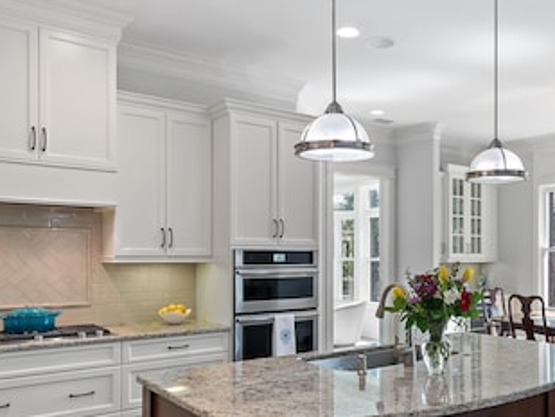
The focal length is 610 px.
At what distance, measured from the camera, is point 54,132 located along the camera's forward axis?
3982 millimetres

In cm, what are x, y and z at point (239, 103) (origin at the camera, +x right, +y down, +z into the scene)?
(-25, -74, 461)

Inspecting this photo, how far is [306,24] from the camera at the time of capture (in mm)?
4218

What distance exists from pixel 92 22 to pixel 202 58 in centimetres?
102

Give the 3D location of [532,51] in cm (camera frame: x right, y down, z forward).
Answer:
(190, -117, 448)

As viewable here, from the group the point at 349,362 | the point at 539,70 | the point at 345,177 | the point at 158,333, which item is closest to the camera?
the point at 349,362

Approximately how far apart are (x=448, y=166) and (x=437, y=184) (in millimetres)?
607

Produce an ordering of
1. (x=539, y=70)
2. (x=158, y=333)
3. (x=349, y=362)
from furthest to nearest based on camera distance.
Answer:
1. (x=539, y=70)
2. (x=158, y=333)
3. (x=349, y=362)

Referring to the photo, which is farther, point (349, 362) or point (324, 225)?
point (324, 225)

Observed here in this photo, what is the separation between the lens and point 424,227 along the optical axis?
22.5 feet

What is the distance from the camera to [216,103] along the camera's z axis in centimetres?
471

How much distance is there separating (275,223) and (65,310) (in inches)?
62.4

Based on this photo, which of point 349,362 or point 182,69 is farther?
point 182,69

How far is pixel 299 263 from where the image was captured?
4790 millimetres

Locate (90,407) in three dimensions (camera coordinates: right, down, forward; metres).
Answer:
(-1.14, 1.24, 3.88)

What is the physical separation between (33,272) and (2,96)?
1179 millimetres

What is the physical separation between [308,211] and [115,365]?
1844 millimetres

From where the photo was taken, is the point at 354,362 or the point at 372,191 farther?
the point at 372,191

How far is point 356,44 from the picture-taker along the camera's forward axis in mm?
4545

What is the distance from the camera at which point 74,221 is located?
4.51 metres

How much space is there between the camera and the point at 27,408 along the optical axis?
12.1 feet

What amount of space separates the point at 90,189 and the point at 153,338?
1033mm

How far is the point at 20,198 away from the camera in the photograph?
3.84 metres
